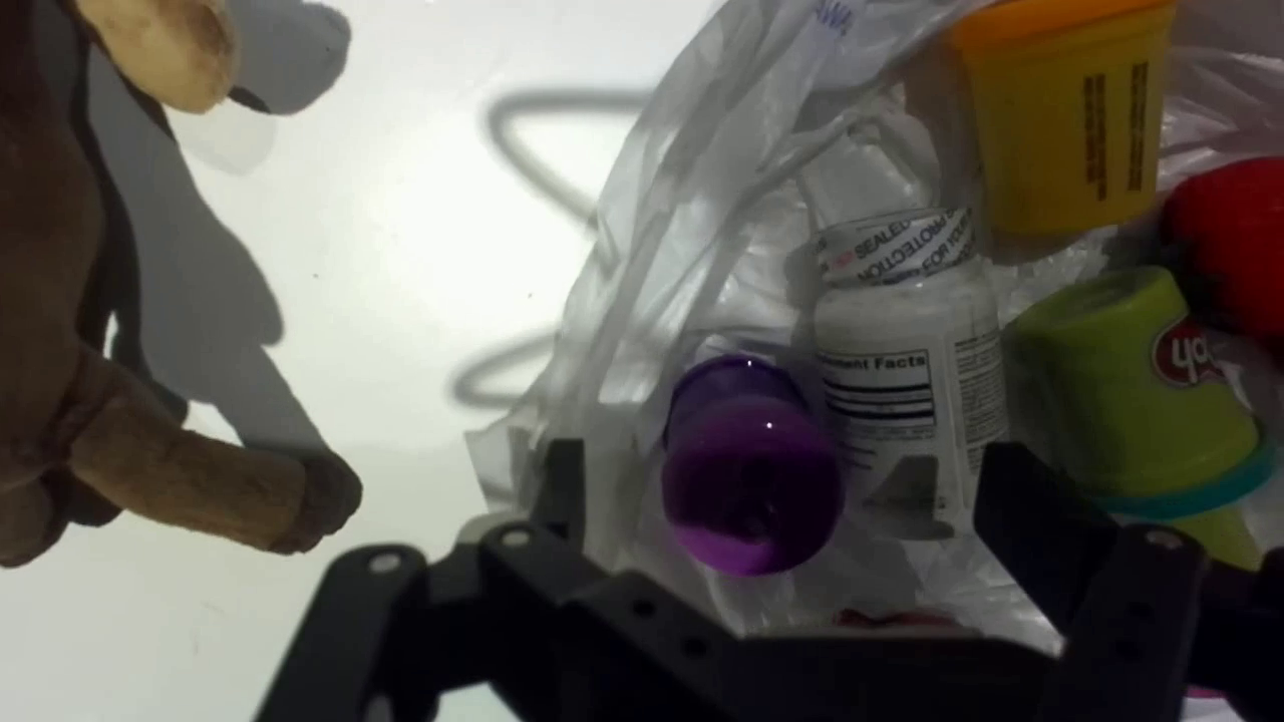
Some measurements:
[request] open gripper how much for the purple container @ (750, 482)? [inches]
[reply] 1.6 inches.
